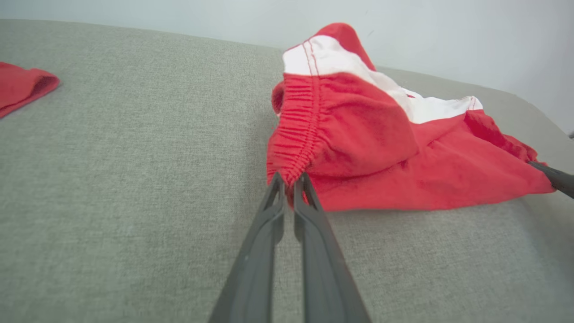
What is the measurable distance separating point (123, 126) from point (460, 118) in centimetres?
30.7

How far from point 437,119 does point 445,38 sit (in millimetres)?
412

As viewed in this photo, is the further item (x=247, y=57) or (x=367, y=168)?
(x=247, y=57)

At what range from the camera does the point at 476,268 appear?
150mm

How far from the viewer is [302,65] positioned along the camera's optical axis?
110 millimetres

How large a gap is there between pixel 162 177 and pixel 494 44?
746 millimetres

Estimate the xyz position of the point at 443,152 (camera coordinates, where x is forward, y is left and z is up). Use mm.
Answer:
(172, -126, 2)

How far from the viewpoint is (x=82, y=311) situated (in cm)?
9.3

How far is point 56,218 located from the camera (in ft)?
0.36

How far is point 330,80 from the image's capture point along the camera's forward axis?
109 millimetres

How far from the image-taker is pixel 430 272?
5.49 inches

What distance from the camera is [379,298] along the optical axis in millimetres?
124

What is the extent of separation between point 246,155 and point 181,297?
0.296 ft

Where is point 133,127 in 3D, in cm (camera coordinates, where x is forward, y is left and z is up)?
(15.5, 10.8, 2.0)

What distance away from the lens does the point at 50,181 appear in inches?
4.76

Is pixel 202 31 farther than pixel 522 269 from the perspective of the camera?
Yes

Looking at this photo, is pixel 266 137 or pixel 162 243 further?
pixel 266 137

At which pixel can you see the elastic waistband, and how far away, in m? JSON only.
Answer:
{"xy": [294, 148], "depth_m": 0.104}
